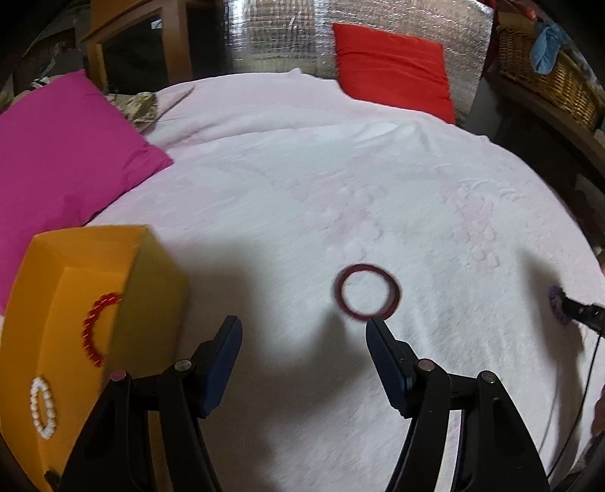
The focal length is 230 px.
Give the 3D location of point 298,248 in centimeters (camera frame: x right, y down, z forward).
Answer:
(-0.3, -1.0, 18.7)

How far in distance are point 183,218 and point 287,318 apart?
0.146 meters

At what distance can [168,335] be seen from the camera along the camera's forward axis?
0.122 meters

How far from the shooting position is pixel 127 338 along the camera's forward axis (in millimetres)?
84

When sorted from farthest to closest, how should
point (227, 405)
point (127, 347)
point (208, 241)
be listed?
point (208, 241), point (227, 405), point (127, 347)

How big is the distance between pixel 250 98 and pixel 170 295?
1.320 feet

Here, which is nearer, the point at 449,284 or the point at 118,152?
the point at 449,284

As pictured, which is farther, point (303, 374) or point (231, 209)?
point (231, 209)

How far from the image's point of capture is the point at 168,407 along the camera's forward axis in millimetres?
52

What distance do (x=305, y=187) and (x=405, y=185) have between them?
11.7 centimetres

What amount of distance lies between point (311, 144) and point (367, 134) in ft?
0.360

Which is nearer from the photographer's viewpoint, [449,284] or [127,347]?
[127,347]

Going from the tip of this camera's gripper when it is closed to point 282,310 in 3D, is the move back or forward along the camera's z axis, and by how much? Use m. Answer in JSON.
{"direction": "forward", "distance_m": 0.023}

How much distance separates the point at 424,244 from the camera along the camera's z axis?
0.192m

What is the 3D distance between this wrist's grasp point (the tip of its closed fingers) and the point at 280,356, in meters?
0.028

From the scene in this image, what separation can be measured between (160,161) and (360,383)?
382 mm

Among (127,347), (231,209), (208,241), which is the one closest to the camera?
(127,347)

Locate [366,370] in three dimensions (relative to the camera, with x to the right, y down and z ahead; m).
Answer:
(0.041, 0.069, 0.130)

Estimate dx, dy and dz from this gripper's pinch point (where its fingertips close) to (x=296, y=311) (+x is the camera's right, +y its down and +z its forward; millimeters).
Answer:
(-3, -1, 23)

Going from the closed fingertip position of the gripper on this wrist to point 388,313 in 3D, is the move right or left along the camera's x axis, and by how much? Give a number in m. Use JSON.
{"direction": "right", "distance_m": 0.062}

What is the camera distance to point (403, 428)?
105mm

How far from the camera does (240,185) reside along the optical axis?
9.45 inches

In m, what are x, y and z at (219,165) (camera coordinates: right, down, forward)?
(-0.110, -0.126, 0.277)

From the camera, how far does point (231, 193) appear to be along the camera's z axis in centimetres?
23.1

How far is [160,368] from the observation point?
0.109 m

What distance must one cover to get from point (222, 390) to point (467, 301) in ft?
0.620

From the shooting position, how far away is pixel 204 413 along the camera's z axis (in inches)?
2.40
